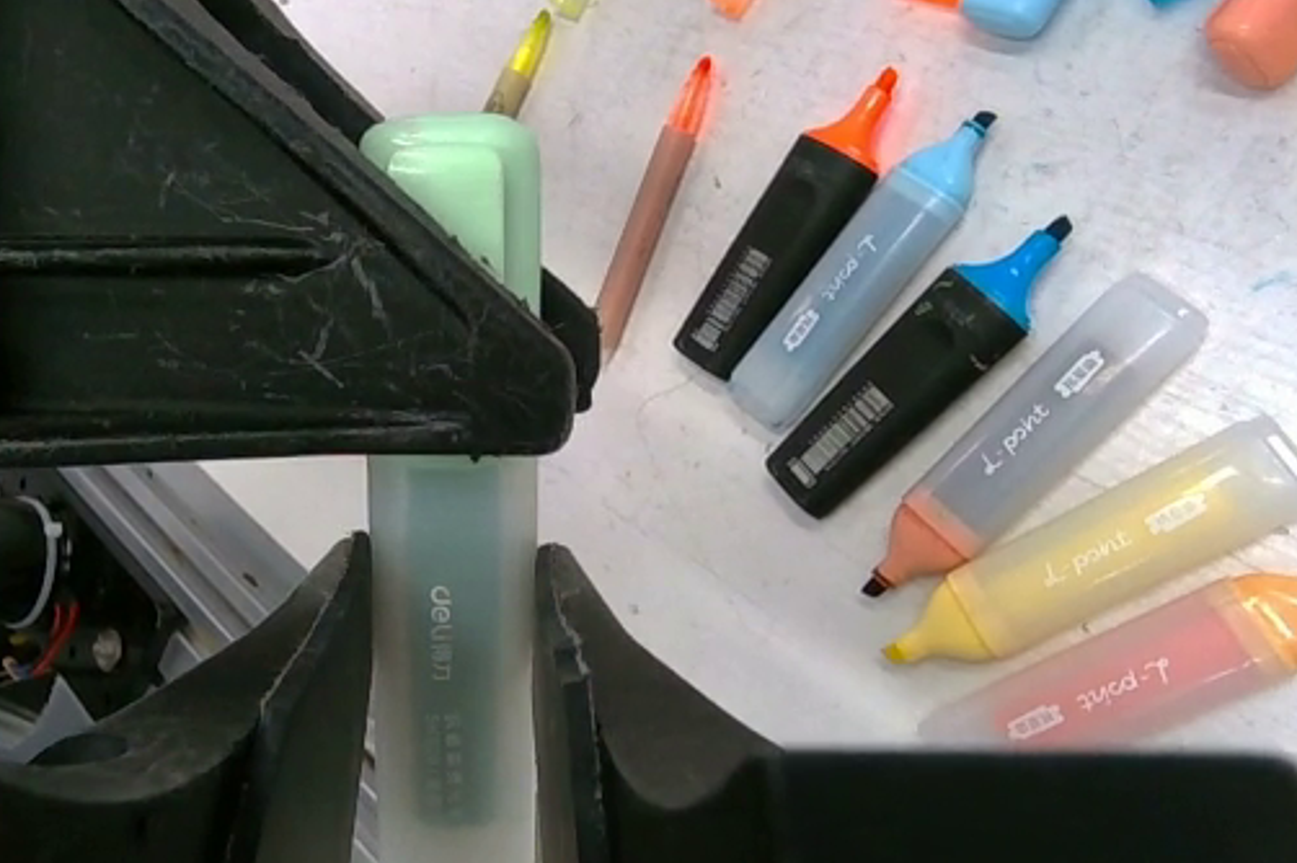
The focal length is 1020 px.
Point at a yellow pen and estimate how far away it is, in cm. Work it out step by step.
Location: (1236, 487)
Endpoints: (1075, 509), (1120, 599)
Span in the image = √((1120 − 1075)² + (599 − 509)²) = 101 px
True span ≈ 2.3 cm
Distance = focal length × true span / span in the image = 1020 × 2.3 / 101 = 23.2 cm
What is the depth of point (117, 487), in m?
0.513
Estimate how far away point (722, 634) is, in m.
0.303
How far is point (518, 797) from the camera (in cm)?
15.0
